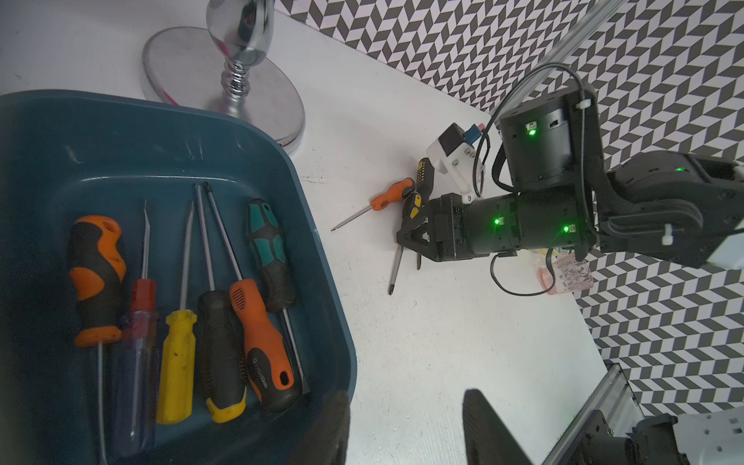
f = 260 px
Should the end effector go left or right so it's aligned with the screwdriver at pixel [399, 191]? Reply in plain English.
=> Aligning the TCP with the screwdriver at pixel [399, 191] requires a shift to the right.
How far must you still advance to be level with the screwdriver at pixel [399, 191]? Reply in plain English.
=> The fingertips would come level with the screwdriver at pixel [399, 191] after a forward move of 12.3 in.
